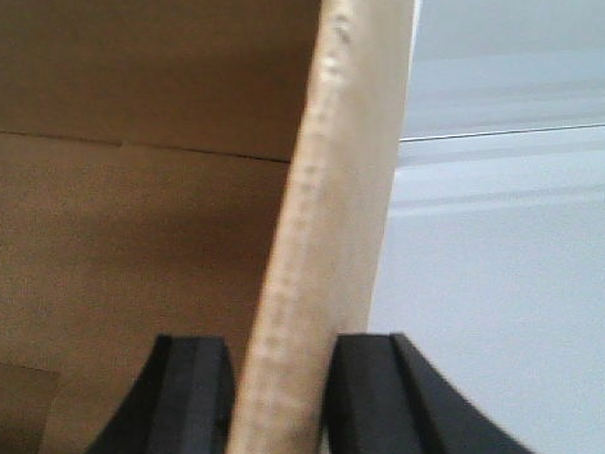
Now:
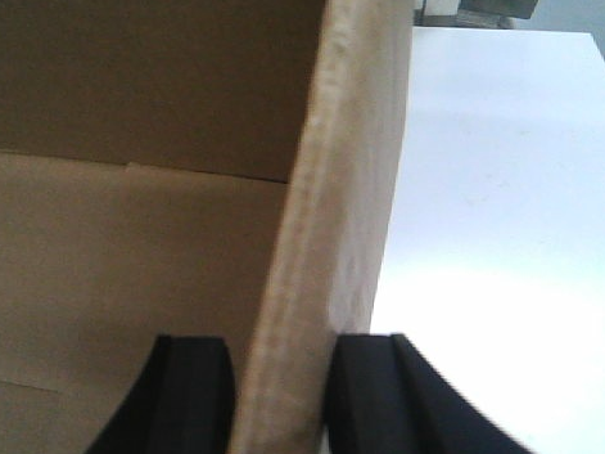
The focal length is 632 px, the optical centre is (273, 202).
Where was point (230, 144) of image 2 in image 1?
[234, 123]
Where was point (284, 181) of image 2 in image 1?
[288, 163]
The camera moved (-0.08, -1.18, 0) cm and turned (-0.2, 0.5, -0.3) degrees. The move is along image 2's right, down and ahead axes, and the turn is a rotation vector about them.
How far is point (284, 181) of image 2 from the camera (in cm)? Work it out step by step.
Match in image 1: (288, 163)
Lens distortion: small
Corrected for the turn = (288, 163) rotated by (0.2, -0.5, 0.3) degrees = (283, 161)
Shift in y = 161 − 181 = -20 px
Pixels from centre = 161 − 202 = -41 px
Depth = (focal length × move down − pixels from centre × move ahead) ÷ shift = (632 × (-1.18) − (-41) × 0) ÷ (-20) = (-745.76 − 0) ÷ (-20) = -745.76 ÷ (-20) = 37.3 cm
